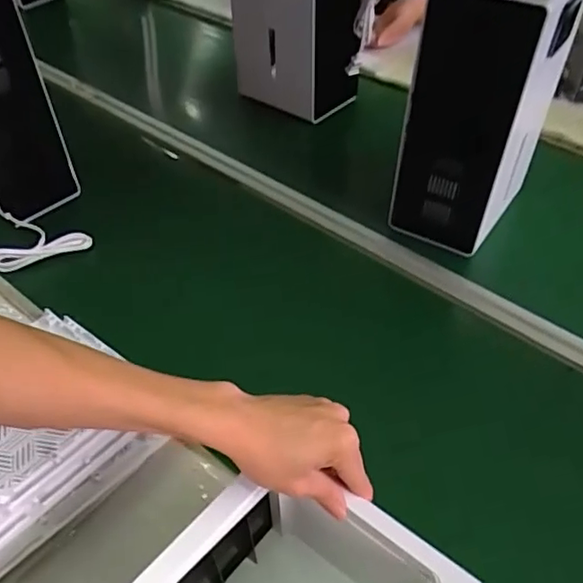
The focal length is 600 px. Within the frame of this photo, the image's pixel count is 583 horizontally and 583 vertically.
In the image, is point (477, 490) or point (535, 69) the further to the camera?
point (477, 490)

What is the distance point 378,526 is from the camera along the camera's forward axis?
469mm

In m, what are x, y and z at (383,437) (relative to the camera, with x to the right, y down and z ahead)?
(0.163, 0.259, 1.052)

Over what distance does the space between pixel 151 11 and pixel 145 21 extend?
0.074 meters

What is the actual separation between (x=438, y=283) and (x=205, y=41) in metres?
1.130

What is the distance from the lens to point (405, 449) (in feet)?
3.386

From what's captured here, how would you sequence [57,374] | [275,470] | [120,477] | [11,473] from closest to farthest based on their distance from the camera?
[57,374] < [275,470] < [11,473] < [120,477]

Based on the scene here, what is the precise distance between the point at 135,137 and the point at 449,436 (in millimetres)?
808

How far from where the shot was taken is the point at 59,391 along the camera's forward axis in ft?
1.272

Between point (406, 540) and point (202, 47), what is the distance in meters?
1.601

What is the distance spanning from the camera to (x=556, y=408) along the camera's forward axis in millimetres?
922

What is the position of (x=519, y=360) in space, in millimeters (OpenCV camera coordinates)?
(347, 106, 927)

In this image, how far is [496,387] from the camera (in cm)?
95.2

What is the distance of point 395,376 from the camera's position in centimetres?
103.9

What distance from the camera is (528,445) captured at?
0.954 m

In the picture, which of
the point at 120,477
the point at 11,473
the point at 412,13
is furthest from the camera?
the point at 412,13

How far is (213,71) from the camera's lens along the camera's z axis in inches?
73.23

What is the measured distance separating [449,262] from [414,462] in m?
0.348

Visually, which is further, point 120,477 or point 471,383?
point 471,383

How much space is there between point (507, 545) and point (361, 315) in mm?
452

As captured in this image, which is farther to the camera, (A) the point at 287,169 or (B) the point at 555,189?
(A) the point at 287,169

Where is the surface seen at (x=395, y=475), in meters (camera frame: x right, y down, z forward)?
(0.183, 0.325, 1.040)

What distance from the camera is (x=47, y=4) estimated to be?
1.772 meters
